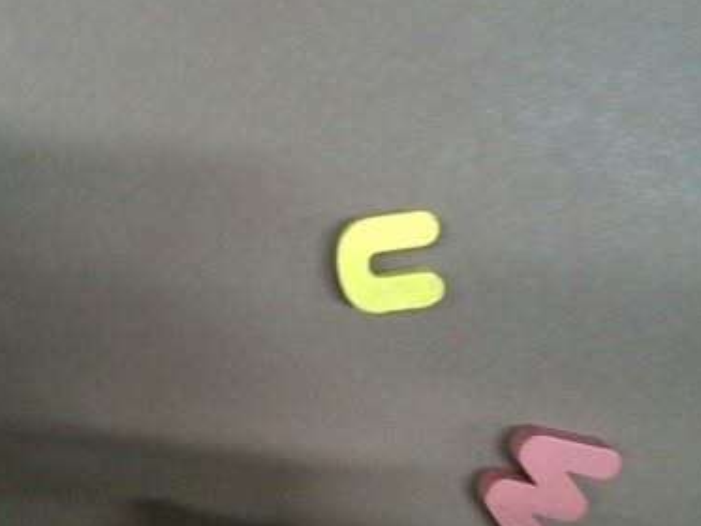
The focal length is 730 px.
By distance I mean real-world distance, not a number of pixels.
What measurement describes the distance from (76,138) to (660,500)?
177 millimetres

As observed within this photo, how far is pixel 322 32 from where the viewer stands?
17.4 cm

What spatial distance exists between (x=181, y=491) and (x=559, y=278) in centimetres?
11.1

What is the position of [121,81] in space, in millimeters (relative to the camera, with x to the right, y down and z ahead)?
(-55, -43, 171)

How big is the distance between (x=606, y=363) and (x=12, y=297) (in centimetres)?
15.2

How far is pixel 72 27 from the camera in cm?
16.8

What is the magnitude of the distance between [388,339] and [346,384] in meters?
0.016

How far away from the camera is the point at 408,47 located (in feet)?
0.579

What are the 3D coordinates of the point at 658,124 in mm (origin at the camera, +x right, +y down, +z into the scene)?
(73, -33, 185)

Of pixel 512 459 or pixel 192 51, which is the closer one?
pixel 192 51

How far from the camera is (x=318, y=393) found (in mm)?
186

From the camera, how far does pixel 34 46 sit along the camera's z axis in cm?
16.8

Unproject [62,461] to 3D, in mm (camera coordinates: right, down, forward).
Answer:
(-76, 52, 182)

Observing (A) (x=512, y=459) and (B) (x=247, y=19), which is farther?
(A) (x=512, y=459)

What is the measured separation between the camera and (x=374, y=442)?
7.44 inches

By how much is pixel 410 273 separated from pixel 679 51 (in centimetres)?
8.2

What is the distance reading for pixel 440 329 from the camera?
187 mm

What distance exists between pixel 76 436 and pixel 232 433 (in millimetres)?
41

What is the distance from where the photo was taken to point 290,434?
18.7 centimetres

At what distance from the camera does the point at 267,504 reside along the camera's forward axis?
0.189 meters
